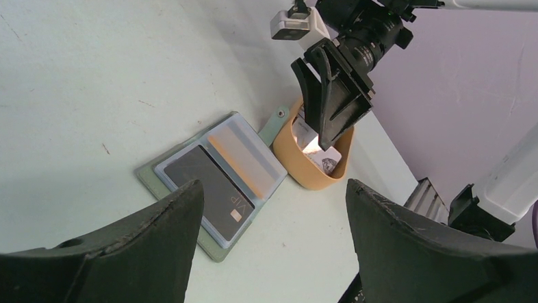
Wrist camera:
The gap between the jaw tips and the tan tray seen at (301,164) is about 212 mm.
